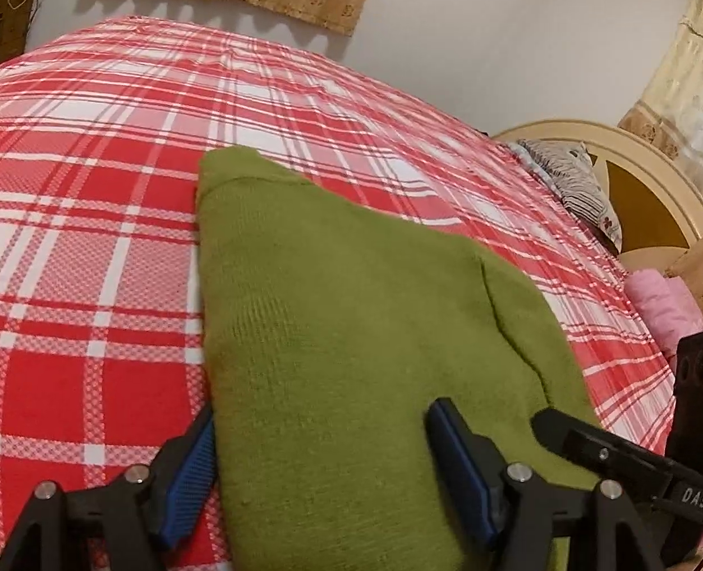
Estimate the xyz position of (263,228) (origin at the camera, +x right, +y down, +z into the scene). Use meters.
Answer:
(-0.034, -0.023, 0.129)

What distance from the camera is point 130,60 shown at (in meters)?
0.310

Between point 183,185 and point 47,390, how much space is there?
13.8cm

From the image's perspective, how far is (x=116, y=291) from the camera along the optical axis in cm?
11.4

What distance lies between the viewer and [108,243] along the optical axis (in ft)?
0.412

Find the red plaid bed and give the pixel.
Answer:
(28,269)

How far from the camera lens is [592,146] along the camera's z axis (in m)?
1.245

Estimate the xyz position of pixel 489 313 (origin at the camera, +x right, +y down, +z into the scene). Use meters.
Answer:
(0.074, 0.014, 0.173)

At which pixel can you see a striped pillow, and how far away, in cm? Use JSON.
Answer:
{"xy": [572, 185], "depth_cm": 105.8}

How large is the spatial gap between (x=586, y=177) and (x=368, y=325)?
147.1 centimetres

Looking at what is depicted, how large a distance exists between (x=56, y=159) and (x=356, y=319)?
200 millimetres

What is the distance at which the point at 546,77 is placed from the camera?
146.7 cm

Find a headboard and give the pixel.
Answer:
(634, 180)

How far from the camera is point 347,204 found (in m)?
0.184

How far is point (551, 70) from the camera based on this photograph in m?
1.435

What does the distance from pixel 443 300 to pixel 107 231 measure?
0.164 metres

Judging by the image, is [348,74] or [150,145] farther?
[348,74]

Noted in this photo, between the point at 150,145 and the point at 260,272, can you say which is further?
the point at 150,145

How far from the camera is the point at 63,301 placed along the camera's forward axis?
0.319ft

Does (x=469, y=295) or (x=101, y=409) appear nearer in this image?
(x=101, y=409)

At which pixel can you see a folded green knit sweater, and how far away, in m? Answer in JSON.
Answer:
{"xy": [353, 337], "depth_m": 0.106}
